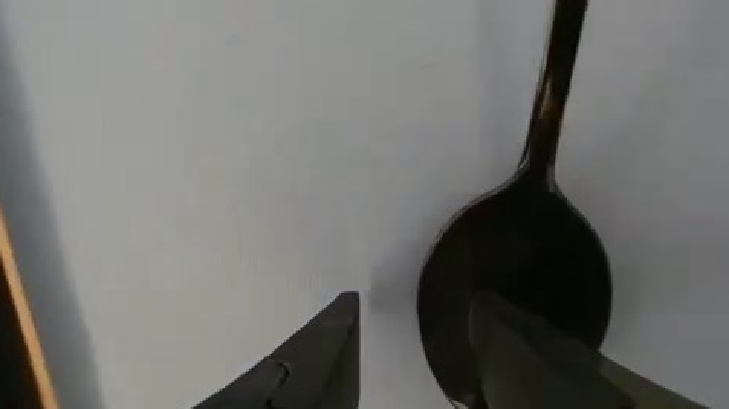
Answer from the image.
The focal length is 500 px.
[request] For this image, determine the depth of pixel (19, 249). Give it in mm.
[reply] It's 119 mm away.
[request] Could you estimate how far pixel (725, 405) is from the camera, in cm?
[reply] The depth is 10.1 cm.
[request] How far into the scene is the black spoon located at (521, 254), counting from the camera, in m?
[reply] Estimated at 0.100 m.
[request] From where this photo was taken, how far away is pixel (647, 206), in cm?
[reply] Estimated at 9.4 cm.
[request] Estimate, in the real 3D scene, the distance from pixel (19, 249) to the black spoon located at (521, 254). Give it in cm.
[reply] I get 11.7 cm.
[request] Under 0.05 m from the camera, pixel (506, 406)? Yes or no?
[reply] no
